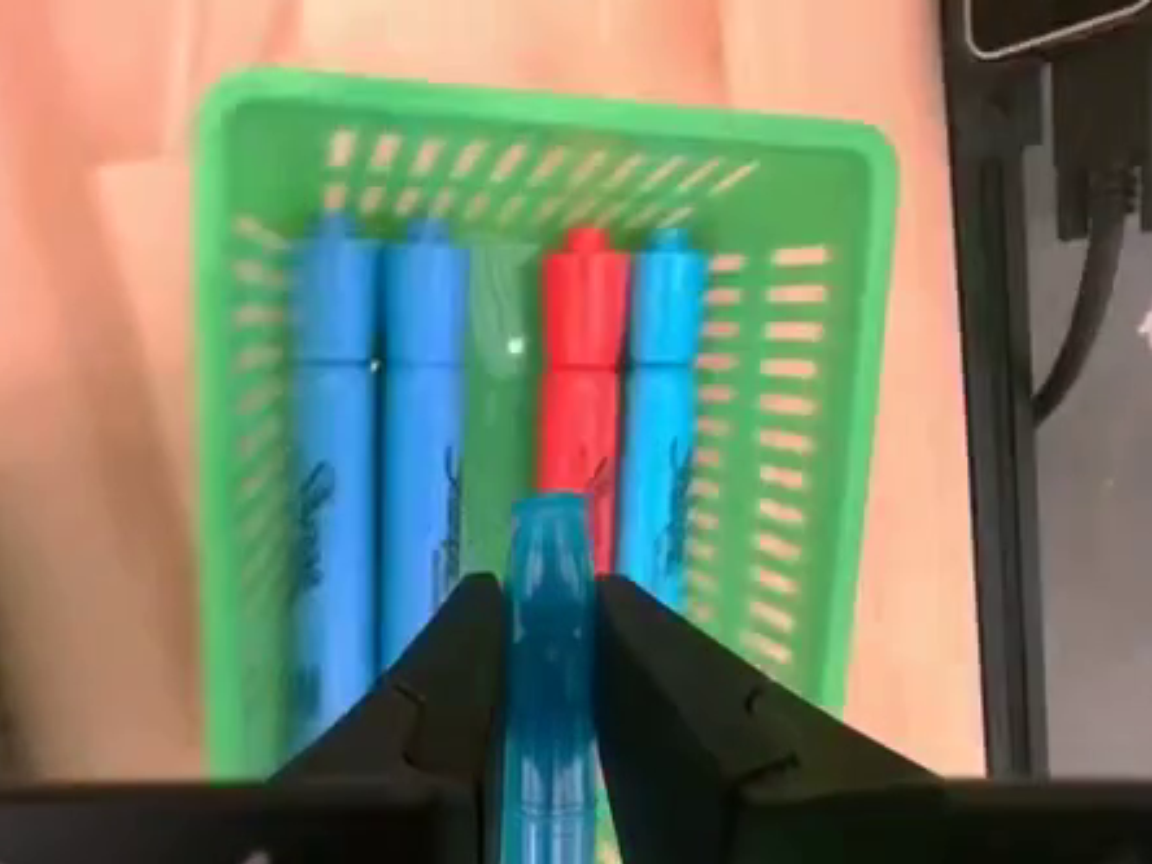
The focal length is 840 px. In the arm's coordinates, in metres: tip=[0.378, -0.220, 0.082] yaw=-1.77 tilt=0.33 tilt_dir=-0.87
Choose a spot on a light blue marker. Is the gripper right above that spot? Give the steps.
Light blue marker: pixel (546, 561)
Spot straight below the gripper: (457, 537)
Error right in the image ≈ -0.004 m
Error up in the image ≈ 0.009 m, after correcting for the viewing angle (in raw pixels, the point is below the landing spot)
Image right, in the arm's axes = (cos(yaw), sin(yaw)) = (cos(-1.77), sin(-1.77)) = (-0.198, -0.980)
Image up, in the arm's axes = (-sin(yaw), cos(yaw)) = (0.980, -0.198)
Move = error right * image right + error up * image up = -0.004 * (-0.198, -0.980) + 0.009 * (0.980, -0.198) = (0.010, 0.002) m
New position = tip + move = (0.378, -0.220) + (0.010, 0.002) = (0.388, -0.218) m
Distance to move = sqrt(0.010^2 + 0.002^2) = 0.010 m
Lined up (within 0.02 m)? 0.010 < 0.02, so yes
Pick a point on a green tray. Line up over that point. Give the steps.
Green tray: pixel (810, 390)
Spot straight below the gripper: (457, 537)
Error right in the image ≈ 0.063 m
Error up in the image ≈ 0.030 m
Image right, in the arm's axes = (cos(yaw), sin(yaw)) = (cos(-1.77), sin(-1.77)) = (-0.198, -0.980)
Image up, in the arm's axes = (-sin(yaw), cos(yaw)) = (0.980, -0.198)
Move = error right * image right + error up * image up = 0.063 * (-0.198, -0.980) + 0.030 * (0.980, -0.198) = (0.017, -0.068) m
New position = tip + move = (0.378, -0.220) + (0.017, -0.068) = (0.395, -0.288) m
Distance to move = sqrt(0.017^2 + (-0.068)^2) = 0.070 m
Lined up before moving (within 0.02 m)? 0.070 >= 0.02, so no
